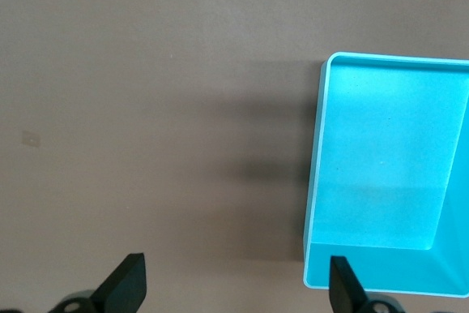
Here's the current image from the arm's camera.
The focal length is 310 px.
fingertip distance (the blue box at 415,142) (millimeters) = 416
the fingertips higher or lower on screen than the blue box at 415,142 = lower
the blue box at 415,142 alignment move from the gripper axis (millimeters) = right: 254, up: 33
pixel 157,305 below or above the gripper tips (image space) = below
